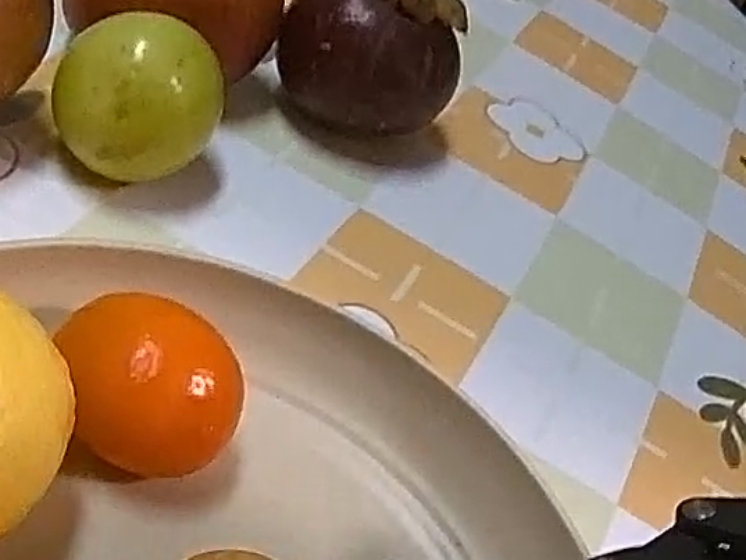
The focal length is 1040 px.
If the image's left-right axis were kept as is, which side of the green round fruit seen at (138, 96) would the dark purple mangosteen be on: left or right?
Right
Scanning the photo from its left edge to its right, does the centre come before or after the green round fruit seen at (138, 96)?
After
